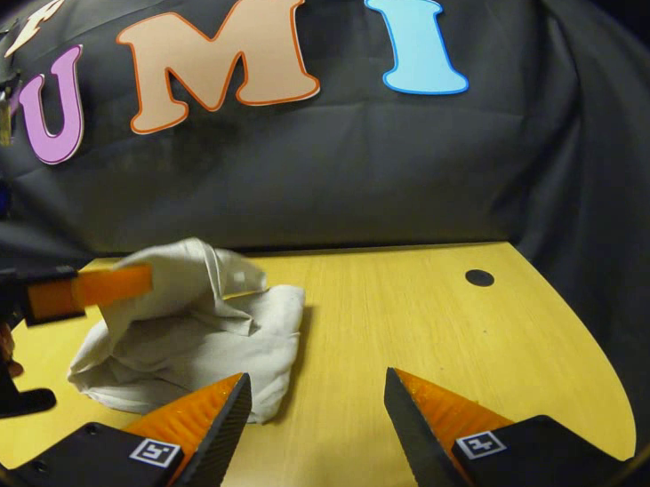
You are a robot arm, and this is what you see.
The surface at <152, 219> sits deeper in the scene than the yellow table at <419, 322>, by 14.7cm.
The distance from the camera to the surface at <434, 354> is 33.8cm.
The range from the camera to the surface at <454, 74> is 38.5cm.
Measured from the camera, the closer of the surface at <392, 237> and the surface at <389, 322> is the surface at <389, 322>.
